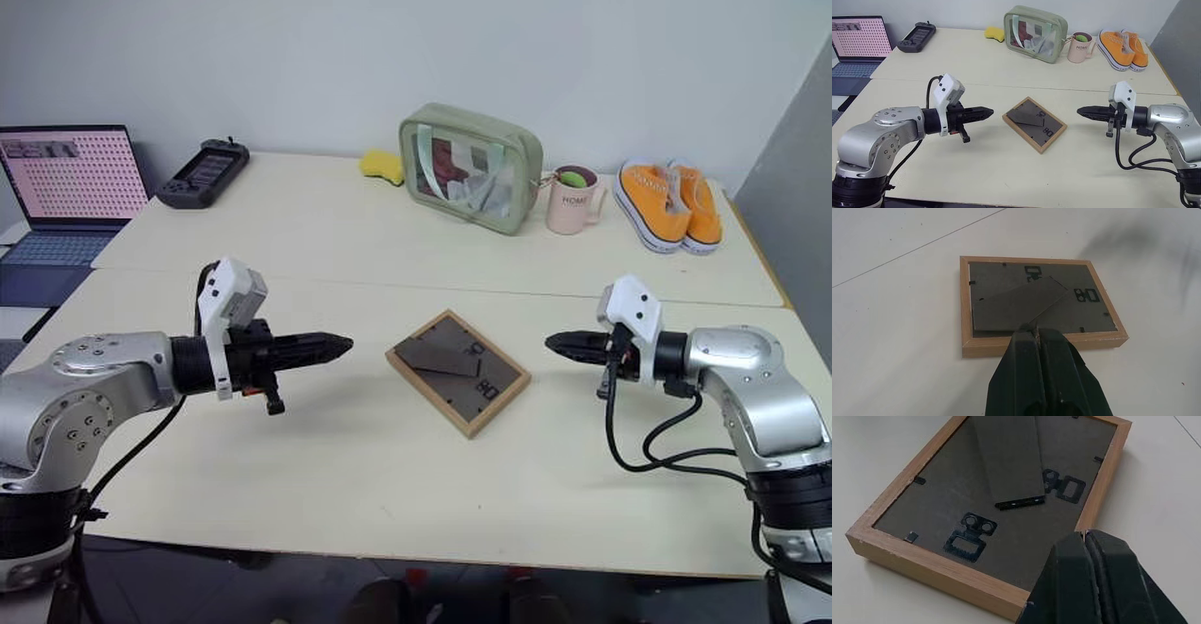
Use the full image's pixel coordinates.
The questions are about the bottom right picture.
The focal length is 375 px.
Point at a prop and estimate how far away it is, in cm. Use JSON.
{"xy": [1009, 441], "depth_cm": 23.8}
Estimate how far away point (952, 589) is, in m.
0.191
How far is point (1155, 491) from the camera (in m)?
0.267
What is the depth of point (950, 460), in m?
0.230
